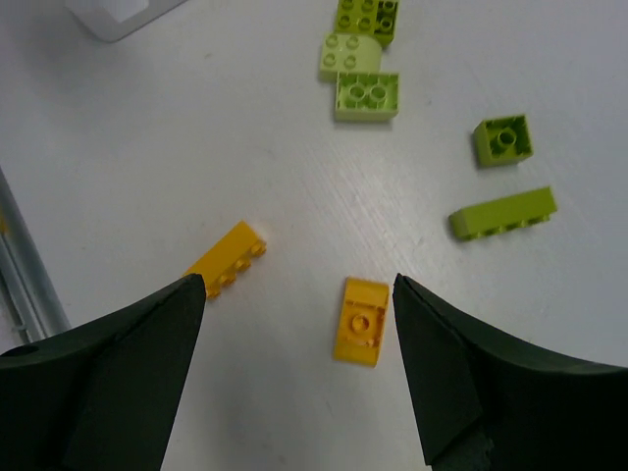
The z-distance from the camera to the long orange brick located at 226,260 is 27.6cm.
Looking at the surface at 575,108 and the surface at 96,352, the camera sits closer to the surface at 96,352.
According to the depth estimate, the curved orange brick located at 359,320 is 28.0cm from the camera.
